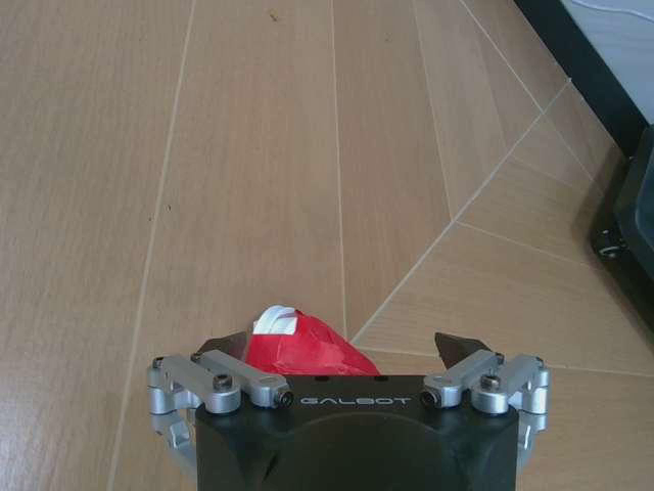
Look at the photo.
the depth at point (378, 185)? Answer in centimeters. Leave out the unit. 35.7
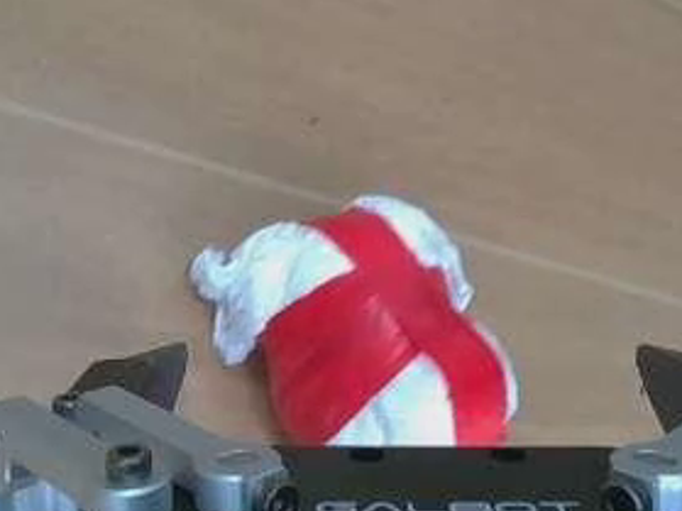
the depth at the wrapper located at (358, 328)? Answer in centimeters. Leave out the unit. 21.3
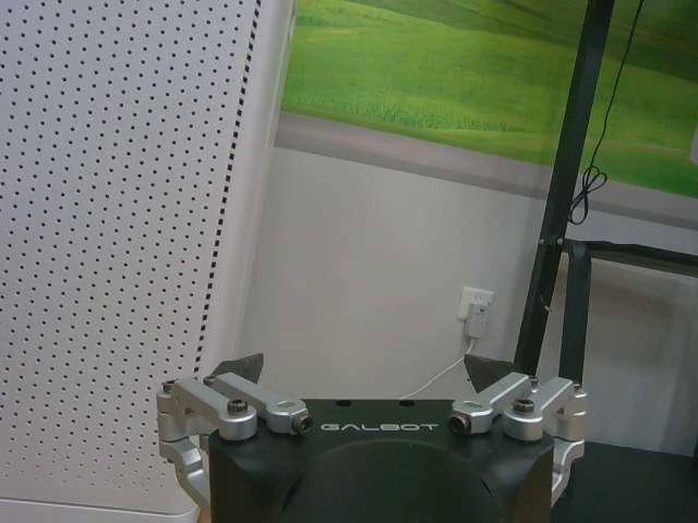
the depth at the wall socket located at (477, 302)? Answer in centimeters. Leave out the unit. 107.3
